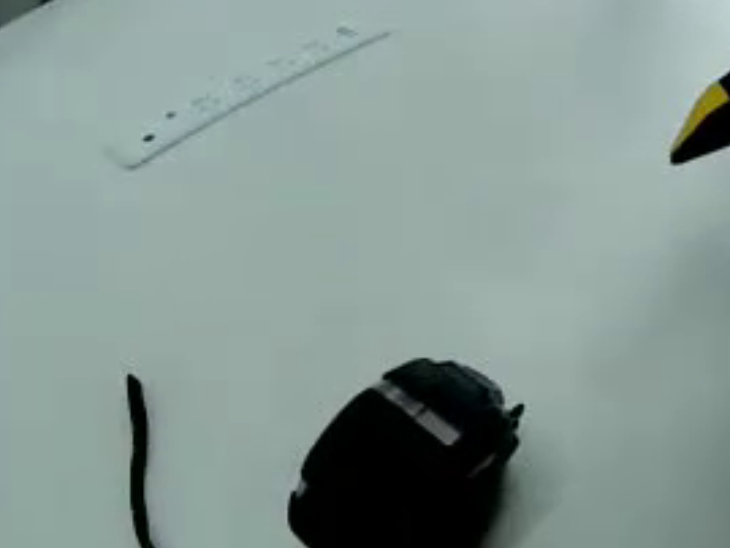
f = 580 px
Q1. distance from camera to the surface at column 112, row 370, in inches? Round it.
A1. Approximately 12 in.

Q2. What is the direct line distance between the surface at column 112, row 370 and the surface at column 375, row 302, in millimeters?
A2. Approximately 151 mm.

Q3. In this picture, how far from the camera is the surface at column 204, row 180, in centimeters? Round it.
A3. Approximately 39 cm.

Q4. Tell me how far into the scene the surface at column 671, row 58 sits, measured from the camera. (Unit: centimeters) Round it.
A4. Approximately 49 cm.

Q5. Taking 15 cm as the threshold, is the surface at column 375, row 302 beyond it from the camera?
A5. Yes.

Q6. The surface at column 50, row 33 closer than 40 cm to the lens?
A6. No.

